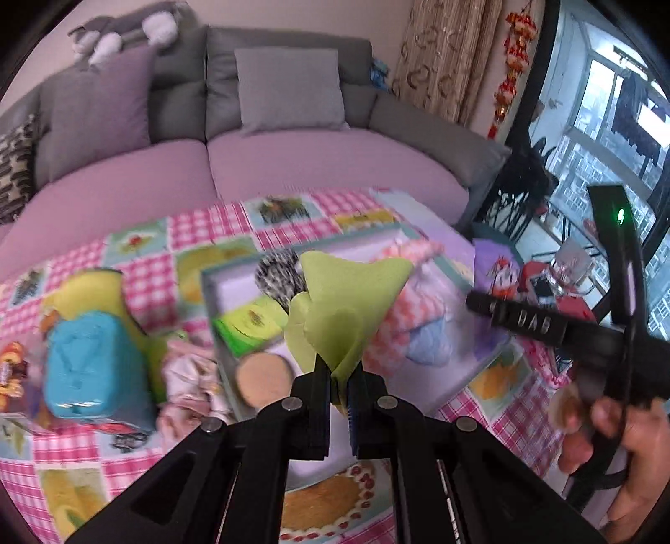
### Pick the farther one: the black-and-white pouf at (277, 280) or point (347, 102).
point (347, 102)

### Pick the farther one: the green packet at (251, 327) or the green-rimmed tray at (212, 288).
the green-rimmed tray

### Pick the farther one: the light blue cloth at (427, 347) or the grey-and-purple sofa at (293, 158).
the grey-and-purple sofa

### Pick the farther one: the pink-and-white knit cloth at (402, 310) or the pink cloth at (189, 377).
the pink-and-white knit cloth

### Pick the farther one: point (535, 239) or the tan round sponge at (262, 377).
point (535, 239)

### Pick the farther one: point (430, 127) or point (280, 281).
point (430, 127)

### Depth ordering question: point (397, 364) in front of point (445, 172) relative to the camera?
yep

